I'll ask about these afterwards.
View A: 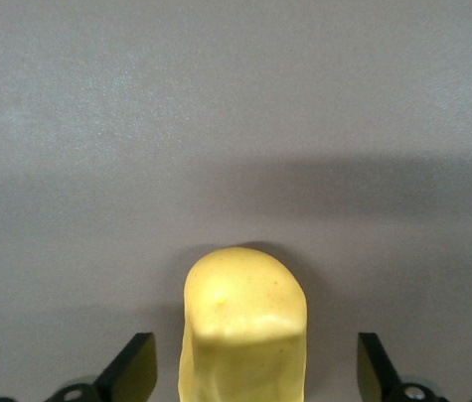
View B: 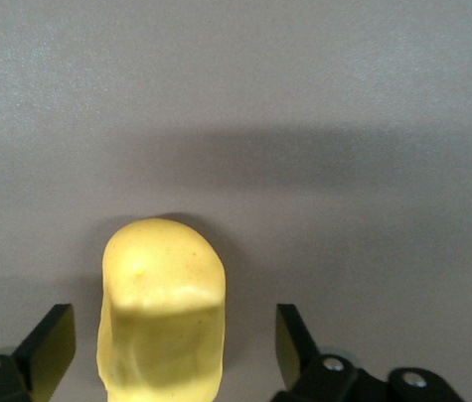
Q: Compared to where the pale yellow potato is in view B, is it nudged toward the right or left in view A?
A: right
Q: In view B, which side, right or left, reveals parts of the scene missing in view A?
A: right
